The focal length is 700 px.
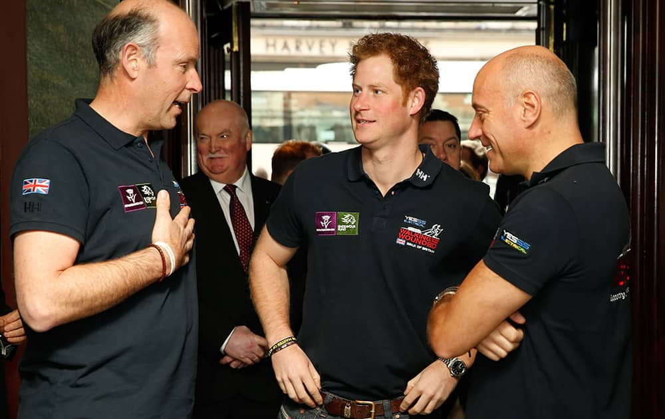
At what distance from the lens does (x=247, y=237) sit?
2982mm

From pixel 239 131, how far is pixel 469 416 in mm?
1999

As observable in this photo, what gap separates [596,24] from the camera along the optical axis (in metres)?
3.84

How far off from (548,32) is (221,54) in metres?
2.19

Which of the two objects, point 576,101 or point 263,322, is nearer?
point 576,101

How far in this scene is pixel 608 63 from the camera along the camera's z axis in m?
3.22

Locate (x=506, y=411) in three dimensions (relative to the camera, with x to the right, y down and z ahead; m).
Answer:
(0.39, 0.45, 1.56)

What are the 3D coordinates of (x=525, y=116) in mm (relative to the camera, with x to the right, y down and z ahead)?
(440, -211, 1593)

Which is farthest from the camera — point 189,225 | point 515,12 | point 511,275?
point 515,12

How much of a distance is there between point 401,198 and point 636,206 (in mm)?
1600

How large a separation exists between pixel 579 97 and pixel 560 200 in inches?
130

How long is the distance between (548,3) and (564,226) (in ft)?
10.4

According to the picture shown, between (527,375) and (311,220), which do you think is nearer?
(527,375)

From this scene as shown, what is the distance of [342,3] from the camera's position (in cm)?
539

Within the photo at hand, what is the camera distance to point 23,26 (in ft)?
6.81

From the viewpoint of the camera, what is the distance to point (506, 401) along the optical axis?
61.6 inches

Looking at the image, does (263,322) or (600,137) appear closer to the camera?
(263,322)

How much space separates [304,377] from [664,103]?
1978 mm

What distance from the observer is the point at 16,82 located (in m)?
2.04

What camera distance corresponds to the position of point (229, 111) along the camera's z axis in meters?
3.30

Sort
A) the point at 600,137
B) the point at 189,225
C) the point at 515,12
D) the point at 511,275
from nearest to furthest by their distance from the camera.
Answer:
the point at 511,275 → the point at 189,225 → the point at 600,137 → the point at 515,12

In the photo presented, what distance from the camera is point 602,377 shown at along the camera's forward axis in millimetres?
1532

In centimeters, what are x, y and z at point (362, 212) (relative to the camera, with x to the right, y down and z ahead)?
(8, 1, 195)
